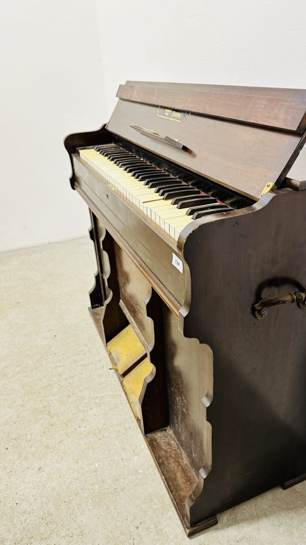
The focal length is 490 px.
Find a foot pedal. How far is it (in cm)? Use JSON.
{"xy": [138, 385], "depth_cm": 184.3}
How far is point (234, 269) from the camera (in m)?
1.078
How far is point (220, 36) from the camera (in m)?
1.729
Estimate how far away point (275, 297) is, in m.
1.177
